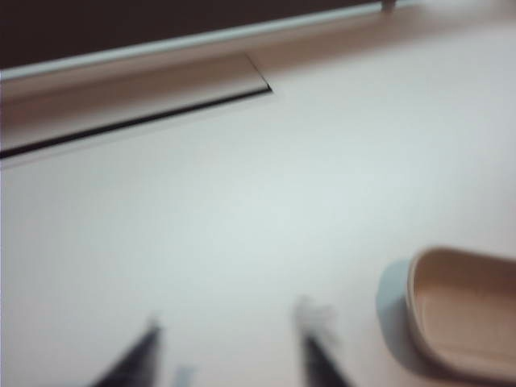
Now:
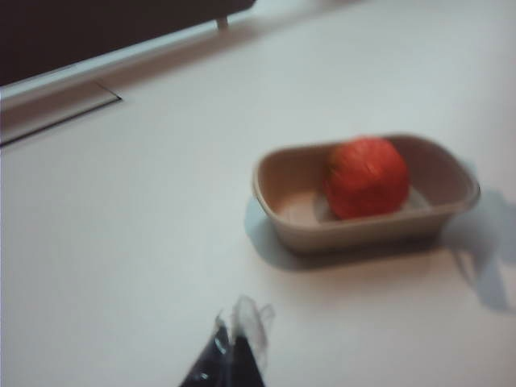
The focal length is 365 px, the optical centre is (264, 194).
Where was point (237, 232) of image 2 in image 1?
[369, 310]
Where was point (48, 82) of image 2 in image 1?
[202, 42]
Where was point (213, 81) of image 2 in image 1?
[365, 90]
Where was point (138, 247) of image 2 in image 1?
[277, 294]
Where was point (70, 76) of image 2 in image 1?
[223, 40]
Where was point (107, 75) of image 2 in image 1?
[259, 49]
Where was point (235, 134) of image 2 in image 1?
[381, 177]
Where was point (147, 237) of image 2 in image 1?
[286, 285]
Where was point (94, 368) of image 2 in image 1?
out of view
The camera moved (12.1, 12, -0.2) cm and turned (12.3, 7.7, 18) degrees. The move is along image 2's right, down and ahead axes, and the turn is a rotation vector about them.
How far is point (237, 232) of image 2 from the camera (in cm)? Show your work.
Match in image 1: (369, 310)
Lens distortion: small
Without the rotation = (369, 310) rotated by (-12.3, -7.7, -18) degrees = (369, 362)
Disparity in x = 369 - 237 = 132 px
Pixels from centre = 369 - 264 = 105 px
Depth = (focal length * move right - pixels from centre * move ahead) / disparity = (365 * 12.1 - 105 * (-0.2)) / 132 = (4416.5 - (-21)) / 132 = 4437.5 / 132 = 33.6 cm
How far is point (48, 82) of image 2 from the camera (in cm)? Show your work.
Match in image 1: (202, 42)
Lens distortion: small
Without the rotation = (202, 42) rotated by (-12.3, -7.7, -18) degrees = (124, 155)
Disparity in x = 124 - 48 = 76 px
Pixels from centre = 124 - 264 = -140 px
Depth = (focal length * move right - pixels from centre * move ahead) / disparity = (365 * 12.1 - (-140) * (-0.2)) / 76 = (4416.5 - 28) / 76 = 4388.5 / 76 = 57.7 cm
